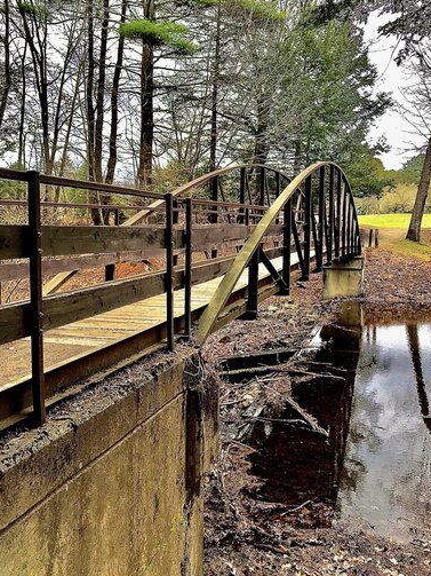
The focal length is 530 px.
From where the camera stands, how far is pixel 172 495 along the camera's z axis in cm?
354

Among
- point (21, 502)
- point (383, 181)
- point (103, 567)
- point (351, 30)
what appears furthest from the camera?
point (383, 181)

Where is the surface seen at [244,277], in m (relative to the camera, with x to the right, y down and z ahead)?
(0.41, -0.15, 7.62)

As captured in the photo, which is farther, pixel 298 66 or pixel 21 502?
pixel 298 66

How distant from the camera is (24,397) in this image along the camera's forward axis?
7.83 ft

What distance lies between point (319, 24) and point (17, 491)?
24.2 ft

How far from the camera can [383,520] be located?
20.2 feet

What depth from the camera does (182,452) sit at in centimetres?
371

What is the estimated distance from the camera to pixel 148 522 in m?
3.18

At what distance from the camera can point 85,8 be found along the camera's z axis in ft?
53.6

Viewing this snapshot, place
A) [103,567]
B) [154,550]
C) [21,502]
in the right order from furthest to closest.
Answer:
[154,550] > [103,567] > [21,502]

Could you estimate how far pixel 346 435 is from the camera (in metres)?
8.40

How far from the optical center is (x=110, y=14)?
1646cm

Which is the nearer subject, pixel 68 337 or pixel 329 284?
pixel 68 337

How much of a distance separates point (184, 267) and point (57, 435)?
210cm

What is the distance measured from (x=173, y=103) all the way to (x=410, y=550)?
47.3 feet

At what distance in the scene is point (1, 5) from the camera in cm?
1657

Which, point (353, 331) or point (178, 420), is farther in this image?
point (353, 331)

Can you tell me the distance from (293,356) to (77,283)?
18.6ft

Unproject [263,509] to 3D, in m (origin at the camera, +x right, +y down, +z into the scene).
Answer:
(0.56, 2.56, 6.23)

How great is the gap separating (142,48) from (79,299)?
15.7 m

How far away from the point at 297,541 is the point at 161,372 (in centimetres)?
335

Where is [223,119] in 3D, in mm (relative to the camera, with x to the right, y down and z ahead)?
(268, -5629, 17464)
